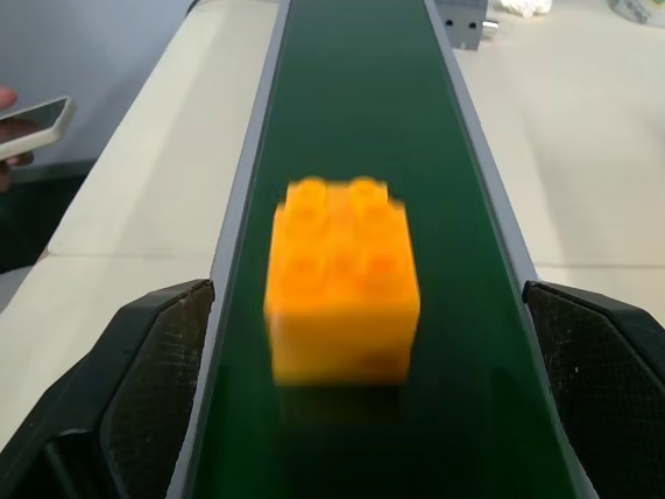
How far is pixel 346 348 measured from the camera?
0.095 m

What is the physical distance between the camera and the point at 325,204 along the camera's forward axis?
109 mm

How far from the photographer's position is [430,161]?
16.2cm

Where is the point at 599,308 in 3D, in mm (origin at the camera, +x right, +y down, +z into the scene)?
(44, 10, 76)

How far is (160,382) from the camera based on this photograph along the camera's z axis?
0.072 m

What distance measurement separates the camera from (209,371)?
0.105 m

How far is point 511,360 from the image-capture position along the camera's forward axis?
0.107 meters

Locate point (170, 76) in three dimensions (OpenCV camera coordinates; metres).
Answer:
(-0.130, -0.139, 0.369)

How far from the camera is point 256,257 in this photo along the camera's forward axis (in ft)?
0.425

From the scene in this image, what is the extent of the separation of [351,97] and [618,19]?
0.405 meters

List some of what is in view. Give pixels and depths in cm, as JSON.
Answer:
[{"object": "block", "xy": [341, 282], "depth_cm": 9.2}, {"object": "phone", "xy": [12, 132], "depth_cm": 41.1}, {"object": "conveyor", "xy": [356, 79], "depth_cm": 20.1}]

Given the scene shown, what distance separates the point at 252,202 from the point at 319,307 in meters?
0.067

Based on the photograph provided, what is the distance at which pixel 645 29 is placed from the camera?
0.431 meters

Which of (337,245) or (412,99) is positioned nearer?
(337,245)

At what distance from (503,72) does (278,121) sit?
0.268 meters

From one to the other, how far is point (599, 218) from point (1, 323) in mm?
305

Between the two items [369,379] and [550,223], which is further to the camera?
[550,223]

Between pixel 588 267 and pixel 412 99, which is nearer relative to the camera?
pixel 412 99
